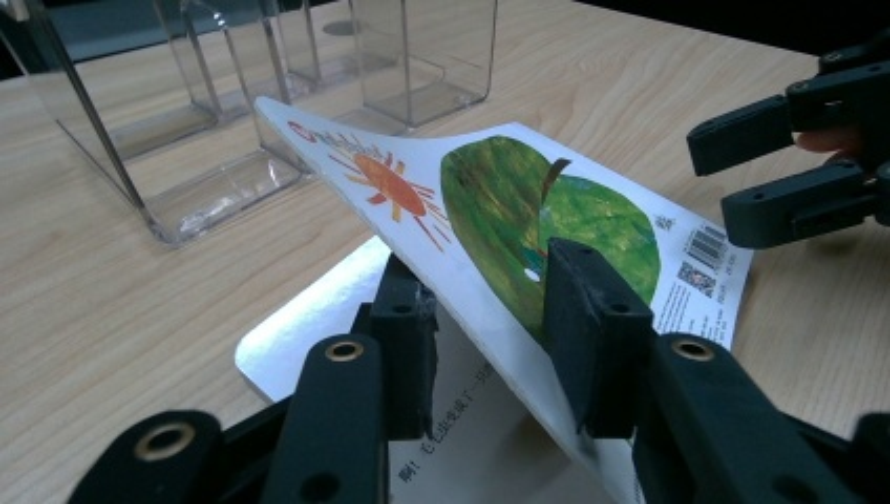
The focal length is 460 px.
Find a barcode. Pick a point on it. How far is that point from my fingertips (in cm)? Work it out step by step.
Where the fingertips would meet: at (483, 282), depth ~ 11.4 cm
Barcode: at (706, 248), depth ~ 20.3 cm
Ahead = object depth - fingertip depth = 20.3 - 11.4 = 8.9 cm
Right of the fingertips ~ 10.8 cm
Down from the fingertips ~ -0.9 cm
Total distance = sqrt(ahead**2 + right**2 + down**2) = sqrt(8.9**2 + 10.8**2 + (-0.9)**2) = 14.0 cm
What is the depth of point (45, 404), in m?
0.161
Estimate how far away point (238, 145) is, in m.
0.290
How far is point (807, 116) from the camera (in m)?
0.195
